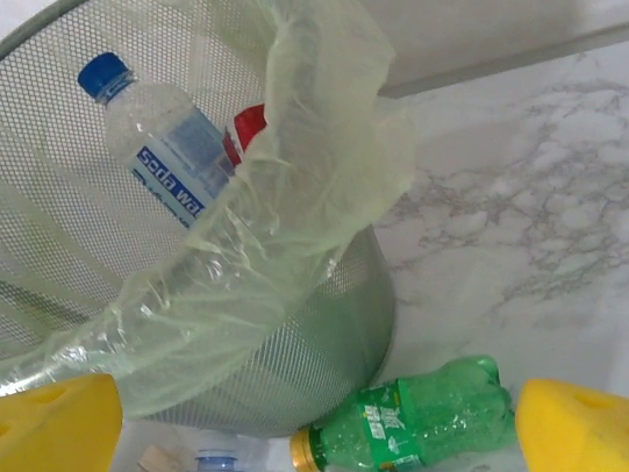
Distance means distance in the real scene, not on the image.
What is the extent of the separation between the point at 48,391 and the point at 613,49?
567 millimetres

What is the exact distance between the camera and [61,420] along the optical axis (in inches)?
2.96

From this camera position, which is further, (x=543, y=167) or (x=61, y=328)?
(x=543, y=167)

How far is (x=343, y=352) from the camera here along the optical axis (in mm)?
300

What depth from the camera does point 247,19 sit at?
0.27m

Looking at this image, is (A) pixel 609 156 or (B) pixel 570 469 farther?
(A) pixel 609 156

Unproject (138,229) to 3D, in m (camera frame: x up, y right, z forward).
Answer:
(0.006, -0.156, 0.405)

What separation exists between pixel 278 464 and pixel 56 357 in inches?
11.43

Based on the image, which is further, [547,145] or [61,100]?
[547,145]

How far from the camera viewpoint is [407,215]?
1.486 ft

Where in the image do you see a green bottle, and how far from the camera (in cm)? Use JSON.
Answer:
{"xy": [421, 419], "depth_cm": 30.4}

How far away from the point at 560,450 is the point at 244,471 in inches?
13.19

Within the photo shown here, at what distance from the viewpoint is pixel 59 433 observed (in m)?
0.07

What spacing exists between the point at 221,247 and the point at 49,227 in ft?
0.86

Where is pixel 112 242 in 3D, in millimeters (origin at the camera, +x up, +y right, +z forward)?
(-5, -171, 386)

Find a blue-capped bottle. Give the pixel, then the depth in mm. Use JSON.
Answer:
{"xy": [159, 151], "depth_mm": 301}

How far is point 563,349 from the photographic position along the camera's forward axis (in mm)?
347

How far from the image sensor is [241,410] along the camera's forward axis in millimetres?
272

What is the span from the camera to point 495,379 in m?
0.31
